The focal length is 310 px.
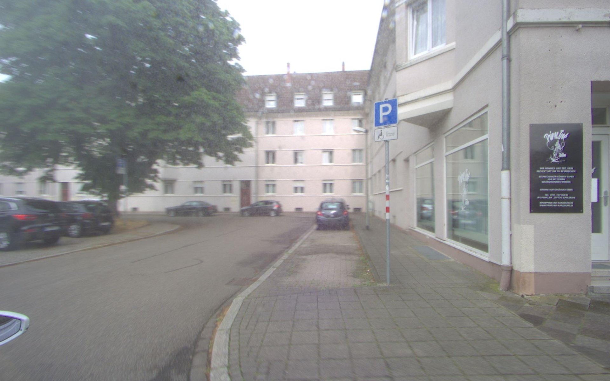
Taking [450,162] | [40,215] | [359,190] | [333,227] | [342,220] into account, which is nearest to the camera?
[450,162]

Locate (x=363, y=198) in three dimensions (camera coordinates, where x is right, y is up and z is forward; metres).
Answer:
(5.86, -0.26, 31.65)

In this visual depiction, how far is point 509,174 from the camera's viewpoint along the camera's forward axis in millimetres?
4786

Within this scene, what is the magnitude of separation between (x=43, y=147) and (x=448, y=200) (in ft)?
59.7

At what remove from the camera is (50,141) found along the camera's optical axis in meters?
14.9

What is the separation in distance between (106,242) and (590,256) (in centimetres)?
1379

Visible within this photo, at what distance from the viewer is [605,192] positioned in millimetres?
5290

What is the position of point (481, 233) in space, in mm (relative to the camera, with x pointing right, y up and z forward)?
(3742, -757, 6635)

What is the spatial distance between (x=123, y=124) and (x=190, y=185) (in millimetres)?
19819

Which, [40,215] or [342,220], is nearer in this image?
[40,215]

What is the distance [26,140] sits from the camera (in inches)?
603

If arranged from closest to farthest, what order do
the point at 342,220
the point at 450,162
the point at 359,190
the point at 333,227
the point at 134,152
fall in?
the point at 450,162, the point at 342,220, the point at 333,227, the point at 134,152, the point at 359,190

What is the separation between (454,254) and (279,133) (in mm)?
27295

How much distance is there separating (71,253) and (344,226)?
10.9 m

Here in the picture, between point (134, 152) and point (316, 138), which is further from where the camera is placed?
point (316, 138)

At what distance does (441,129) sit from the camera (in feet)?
26.8

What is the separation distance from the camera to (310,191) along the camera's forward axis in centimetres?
3232

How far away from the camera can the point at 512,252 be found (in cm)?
476

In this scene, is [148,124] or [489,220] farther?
[148,124]

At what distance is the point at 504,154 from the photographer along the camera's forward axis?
502 cm

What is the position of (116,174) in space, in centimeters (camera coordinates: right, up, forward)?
(-1061, 118, 1753)

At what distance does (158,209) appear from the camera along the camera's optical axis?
34298 millimetres

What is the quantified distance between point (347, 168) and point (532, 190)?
2753 centimetres
